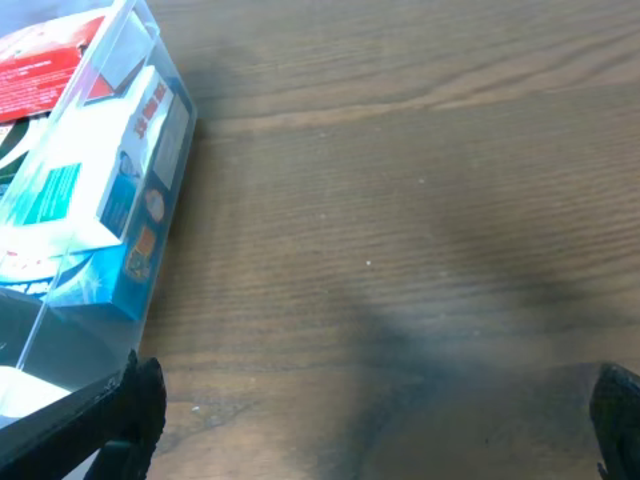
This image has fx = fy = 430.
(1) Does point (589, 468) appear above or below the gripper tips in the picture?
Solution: Below.
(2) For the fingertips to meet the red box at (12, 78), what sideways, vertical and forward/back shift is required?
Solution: 195 mm to the left, 54 mm up, 169 mm forward.
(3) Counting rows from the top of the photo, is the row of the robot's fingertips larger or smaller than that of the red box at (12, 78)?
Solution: Larger.
